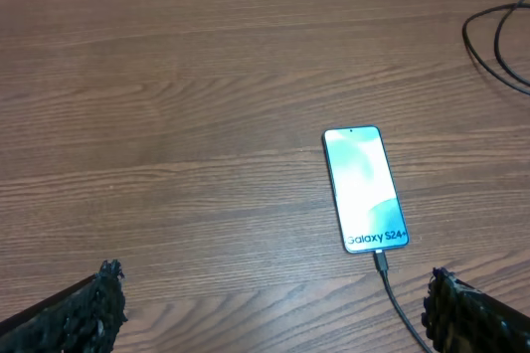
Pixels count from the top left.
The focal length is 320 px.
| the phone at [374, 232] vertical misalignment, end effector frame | down 149 mm |
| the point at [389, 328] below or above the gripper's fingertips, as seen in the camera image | below |
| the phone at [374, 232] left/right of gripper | right |
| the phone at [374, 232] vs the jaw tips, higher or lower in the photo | higher |
